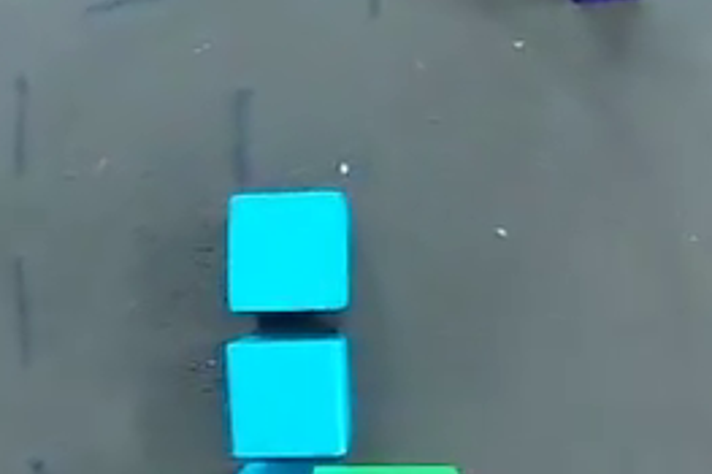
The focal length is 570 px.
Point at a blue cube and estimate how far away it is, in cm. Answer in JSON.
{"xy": [288, 239], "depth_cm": 14.3}
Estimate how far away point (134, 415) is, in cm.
16.9
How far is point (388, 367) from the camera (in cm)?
17.3
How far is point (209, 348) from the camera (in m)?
0.171
